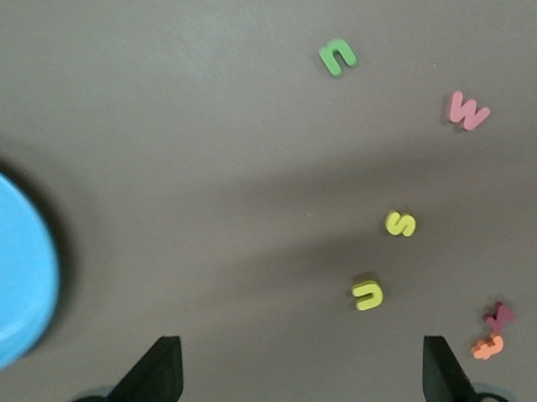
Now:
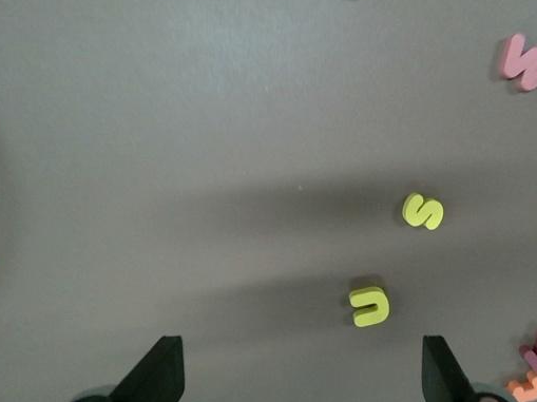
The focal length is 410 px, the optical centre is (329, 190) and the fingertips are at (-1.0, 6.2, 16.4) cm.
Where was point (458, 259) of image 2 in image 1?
[430, 255]
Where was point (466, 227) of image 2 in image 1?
[434, 232]
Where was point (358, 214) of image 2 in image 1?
[353, 229]
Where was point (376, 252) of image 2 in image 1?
[368, 255]
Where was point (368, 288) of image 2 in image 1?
[365, 282]
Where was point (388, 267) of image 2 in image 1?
[379, 265]
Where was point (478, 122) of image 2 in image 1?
[434, 155]
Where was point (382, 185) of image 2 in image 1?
[368, 206]
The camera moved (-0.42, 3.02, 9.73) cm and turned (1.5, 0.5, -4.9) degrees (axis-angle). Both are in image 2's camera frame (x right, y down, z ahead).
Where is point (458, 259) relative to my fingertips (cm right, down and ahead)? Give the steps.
In image 1: (430, 255)
Lens distortion: small
With the camera's turn undone = (430, 255) rotated by (-1.5, -0.5, 4.9) degrees = (420, 274)
Parallax in x = 420 - 458 = -38 px
Pixels from centre = 420 - 329 = 91 px
Depth = (focal length × move right - pixels from centre × move ahead) / parallax = (410 × (-0.42) - 91 × 9.73) / (-38) = (-172.2 - 885.43) / (-38) = -1057.63 / (-38) = 27.8 cm
Right of the camera = (x - centre x) × depth / focal length = (458 - 329) × 27.8 / 410 = 8.7 cm
Down from the camera = (y - centre y) × depth / focal length = (259 - 190) × 27.8 / 410 = 4.7 cm
From the fingertips = (right, down, depth) - fingertips = (8.7, 4.7, 27.8) - (-1.0, 6.2, 16.4) = (9.7, -1.5, 11.4) cm
Between the fingers? no
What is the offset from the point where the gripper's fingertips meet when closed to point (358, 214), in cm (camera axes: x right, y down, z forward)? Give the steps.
In image 1: (353, 229)
Lens distortion: small
With the camera's turn undone = (353, 229) rotated by (-1.5, -0.5, 4.9) degrees = (346, 242)
Parallax in y = 242 - 214 = 28 px
Pixels from centre = 242 - 190 = 52 px
Depth = (focal length × move down - pixels from centre × move ahead) / parallax = (410 × 3.02 - 52 × 9.73) / 28 = (1238.2 - 505.96) / 28 = 732.24 / 28 = 26.2 cm
Right of the camera = (x - centre x) × depth / focal length = (358 - 329) × 26.2 / 410 = 1.9 cm
Down from the camera = (y - centre y) × depth / focal length = (214 - 190) × 26.2 / 410 = 1.5 cm
From the fingertips = (right, down, depth) - fingertips = (1.9, 1.5, 26.2) - (-1.0, 6.2, 16.4) = (2.9, -4.7, 9.8) cm
Between the fingers? no
